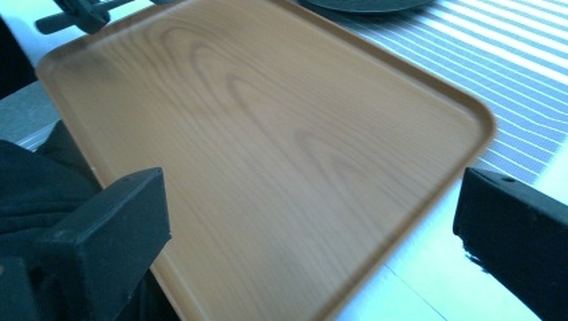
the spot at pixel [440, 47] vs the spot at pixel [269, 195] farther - the spot at pixel [440, 47]
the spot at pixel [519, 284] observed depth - 72 mm
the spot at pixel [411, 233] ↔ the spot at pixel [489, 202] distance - 121 mm
